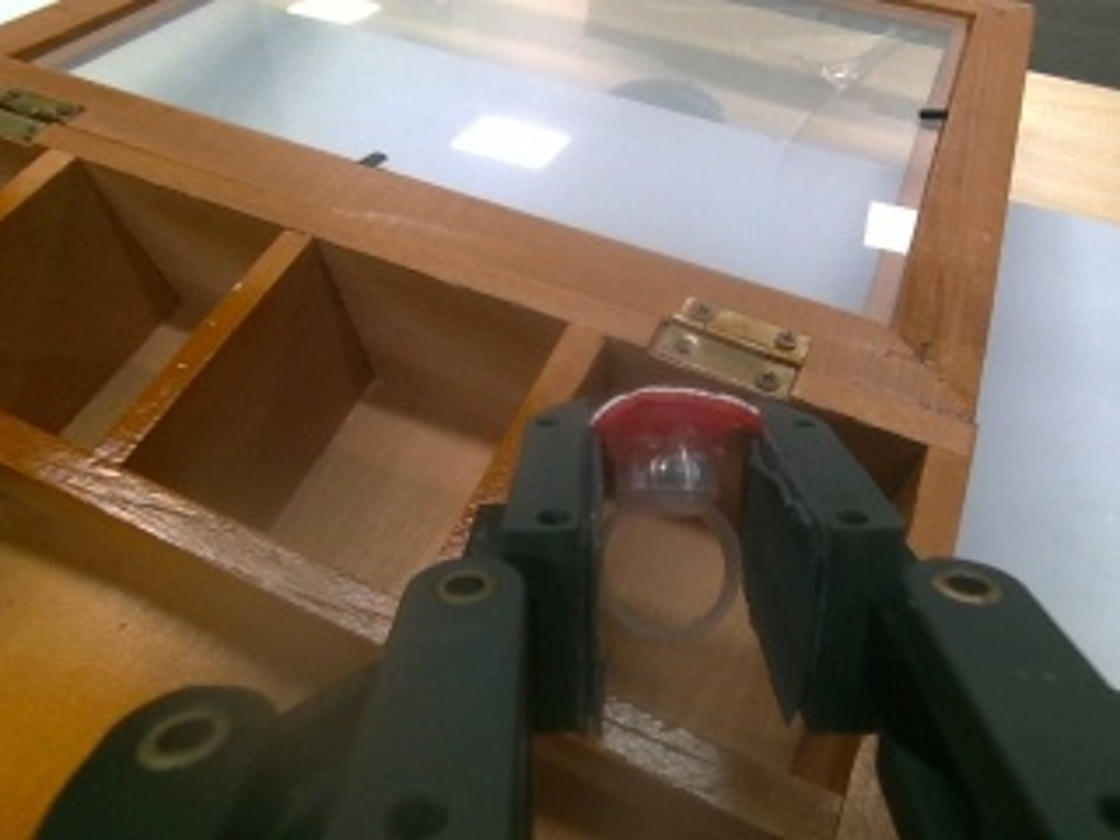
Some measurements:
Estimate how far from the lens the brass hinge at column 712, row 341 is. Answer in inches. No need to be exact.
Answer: About 5in.
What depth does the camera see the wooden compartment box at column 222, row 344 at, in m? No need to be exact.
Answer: Its depth is about 0.14m.
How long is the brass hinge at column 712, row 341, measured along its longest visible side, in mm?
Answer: It measures roughly 25mm.
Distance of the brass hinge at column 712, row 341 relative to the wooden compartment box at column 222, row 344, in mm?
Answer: 88mm or so.
